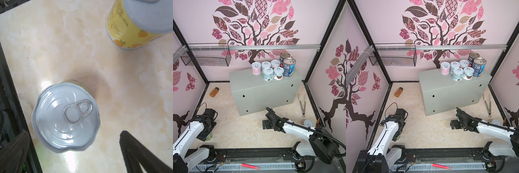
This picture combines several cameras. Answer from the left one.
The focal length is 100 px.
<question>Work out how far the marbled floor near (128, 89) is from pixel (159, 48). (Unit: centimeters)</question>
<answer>7.4</answer>
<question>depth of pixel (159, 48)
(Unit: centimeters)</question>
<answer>16.4</answer>
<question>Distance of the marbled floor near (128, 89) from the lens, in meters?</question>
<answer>0.168</answer>
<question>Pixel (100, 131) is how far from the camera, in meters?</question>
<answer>0.173</answer>
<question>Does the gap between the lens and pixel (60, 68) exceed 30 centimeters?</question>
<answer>No</answer>
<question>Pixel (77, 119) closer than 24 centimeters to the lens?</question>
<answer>Yes</answer>
